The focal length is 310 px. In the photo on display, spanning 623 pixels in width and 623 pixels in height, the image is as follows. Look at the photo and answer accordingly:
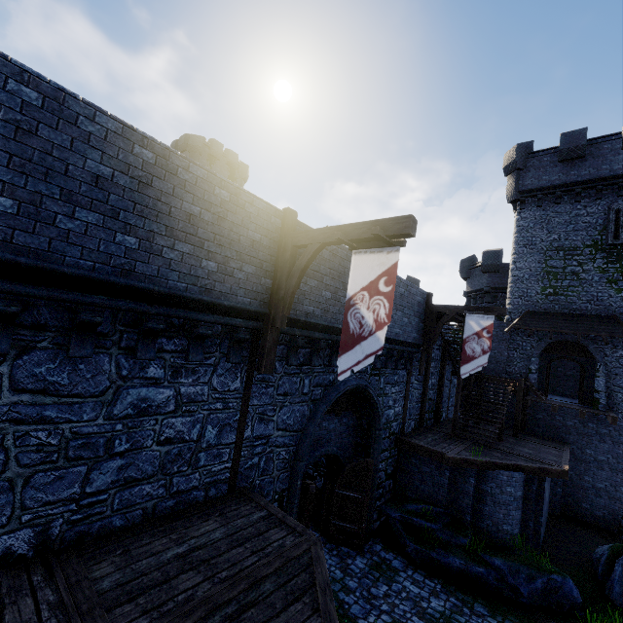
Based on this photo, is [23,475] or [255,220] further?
[255,220]

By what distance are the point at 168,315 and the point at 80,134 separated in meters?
3.02

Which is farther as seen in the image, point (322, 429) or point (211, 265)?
point (322, 429)

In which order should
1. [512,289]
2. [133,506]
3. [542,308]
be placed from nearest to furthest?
[133,506]
[542,308]
[512,289]

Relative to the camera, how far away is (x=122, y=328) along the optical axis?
557 cm

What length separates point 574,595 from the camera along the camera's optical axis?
33.9 feet

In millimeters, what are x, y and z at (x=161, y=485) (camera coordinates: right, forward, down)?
(-3027, 6270, 3497)

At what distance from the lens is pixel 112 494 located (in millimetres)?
5605

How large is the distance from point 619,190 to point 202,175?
24898 mm

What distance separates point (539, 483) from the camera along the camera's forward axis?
45.6 feet

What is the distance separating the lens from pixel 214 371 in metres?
7.04

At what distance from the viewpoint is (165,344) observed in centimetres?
617

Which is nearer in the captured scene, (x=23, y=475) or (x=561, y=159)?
(x=23, y=475)

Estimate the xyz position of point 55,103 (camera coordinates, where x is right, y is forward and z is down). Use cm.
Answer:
(-354, 432, -288)

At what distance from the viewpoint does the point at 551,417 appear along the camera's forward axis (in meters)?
19.3

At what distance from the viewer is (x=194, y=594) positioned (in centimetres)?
462

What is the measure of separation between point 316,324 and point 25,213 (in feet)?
21.0

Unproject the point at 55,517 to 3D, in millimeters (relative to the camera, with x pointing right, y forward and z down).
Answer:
(-4105, 5004, 3307)

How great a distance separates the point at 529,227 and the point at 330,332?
20.0 meters

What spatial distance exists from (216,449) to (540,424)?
21043mm

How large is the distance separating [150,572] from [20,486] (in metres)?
2.36

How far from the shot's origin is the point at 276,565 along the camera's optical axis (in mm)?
5414

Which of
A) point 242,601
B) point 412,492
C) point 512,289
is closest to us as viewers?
point 242,601
